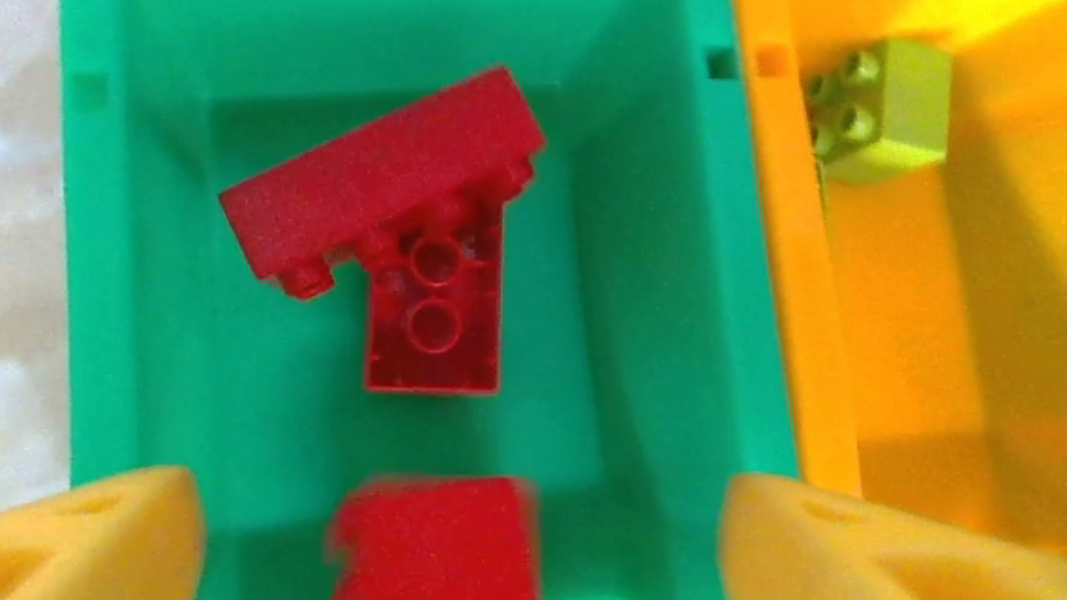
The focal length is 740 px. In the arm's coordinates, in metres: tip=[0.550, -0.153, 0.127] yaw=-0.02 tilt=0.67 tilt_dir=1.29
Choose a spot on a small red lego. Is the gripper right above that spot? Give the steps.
Small red lego: pixel (439, 576)
Spot straight below the gripper: (382, 442)
Offset right in the image ≈ 0.008 m
Offset up in the image ≈ -0.025 m
Image right, in the arm's axes = (cos(yaw), sin(yaw)) = (cos(-0.02), sin(-0.02)) = (1.000, -0.020)
Image up, in the arm's axes = (-sin(yaw), cos(yaw)) = (0.020, 1.000)
Move = offset right * image right + offset up * image up = 0.008 * (1.000, -0.020) + (-0.025) * (0.020, 1.000) = (0.007, -0.025) m
Target = tip + move = (0.550, -0.153) + (0.007, -0.025) = (0.557, -0.178) m
Distance to move = sqrt(0.007^2 + (-0.025)^2) = 0.026 m
Lined up (within 0.02 m)? 0.026 >= 0.02, so no
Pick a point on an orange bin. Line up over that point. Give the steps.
Orange bin: pixel (923, 289)
Spot straight below the gripper: (382, 442)
Offset right in the image ≈ 0.162 m
Offset up in the image ≈ 0.043 m
Image right, in the arm's axes = (cos(yaw), sin(yaw)) = (cos(-0.02), sin(-0.02)) = (1.000, -0.020)
Image up, in the arm's axes = (-sin(yaw), cos(yaw)) = (0.020, 1.000)
Move = offset right * image right + offset up * image up = 0.162 * (1.000, -0.020) + 0.043 * (0.020, 1.000) = (0.163, 0.040) m
Target = tip + move = (0.550, -0.153) + (0.163, 0.040) = (0.713, -0.113) m
Distance to move = sqrt(0.163^2 + 0.040^2) = 0.168 m
Lined up before moving (within 0.02 m)? 0.168 >= 0.02, so no
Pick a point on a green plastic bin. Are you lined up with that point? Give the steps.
Green plastic bin: pixel (239, 29)
Spot straight below the gripper: (382, 442)
Offset right in the image ≈ -0.037 m
Offset up in the image ≈ 0.087 m
Image right, in the arm's axes = (cos(yaw), sin(yaw)) = (cos(-0.02), sin(-0.02)) = (1.000, -0.020)
Image up, in the arm's axes = (-sin(yaw), cos(yaw)) = (0.020, 1.000)
Move = offset right * image right + offset up * image up = -0.037 * (1.000, -0.020) + 0.087 * (0.020, 1.000) = (-0.035, 0.088) m
Target = tip + move = (0.550, -0.153) + (-0.035, 0.088) = (0.515, -0.065) m
Distance to move = sqrt((-0.035)^2 + 0.088^2) = 0.095 m
Lined up (within 0.02 m)? 0.095 >= 0.02, so no
